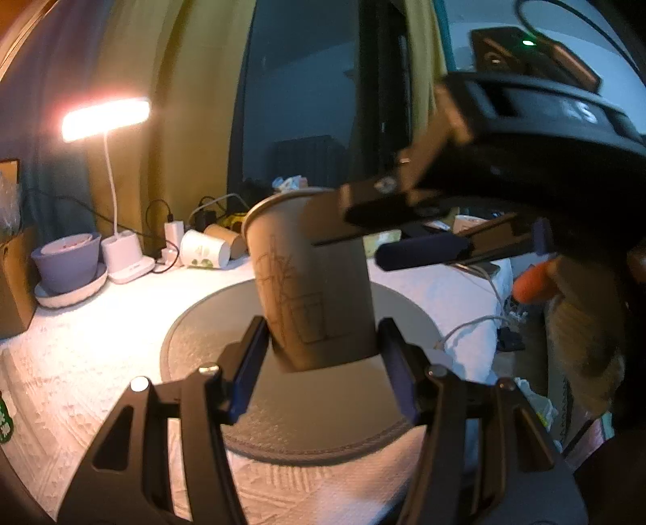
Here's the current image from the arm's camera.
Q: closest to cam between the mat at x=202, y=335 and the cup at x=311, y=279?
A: The cup.
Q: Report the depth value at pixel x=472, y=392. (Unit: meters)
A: 0.06 m.
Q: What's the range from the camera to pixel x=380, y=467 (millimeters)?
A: 116 mm.
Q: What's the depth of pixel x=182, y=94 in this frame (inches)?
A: 15 in.
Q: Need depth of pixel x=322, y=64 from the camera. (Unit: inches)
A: 32 in.
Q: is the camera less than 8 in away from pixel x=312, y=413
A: Yes.
